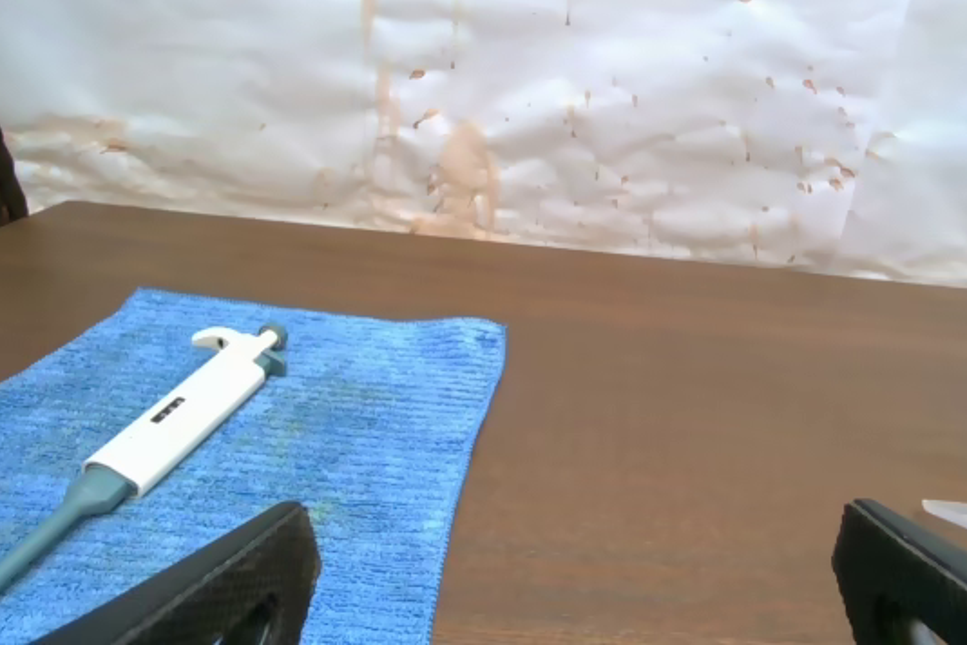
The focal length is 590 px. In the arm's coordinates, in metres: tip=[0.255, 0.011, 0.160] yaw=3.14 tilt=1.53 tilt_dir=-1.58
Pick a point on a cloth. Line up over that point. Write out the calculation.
Cloth: pixel (350, 435)
Where the gripper would land: below the image
Error right in the image ≈ -0.121 m
Error up in the image ≈ 0.194 m
Image right, in the arm's axes = (cos(yaw), sin(yaw)) = (cos(3.14), sin(3.14)) = (-1.000, 0.002)
Image up, in the arm's axes = (-sin(yaw), cos(yaw)) = (-0.002, -1.000)
Move = error right · image right + error up · image up = -0.121 · (-1.000, 0.002) + 0.194 · (-0.002, -1.000) = (0.121, -0.194) m
New position = tip + move = (0.255, 0.011) + (0.121, -0.194) = (0.376, -0.183) m
Distance to move = √(0.121² + (-0.194)²) = 0.229 m
Already lined up (within 0.02 m)? 0.229 ≥ 0.02, so no
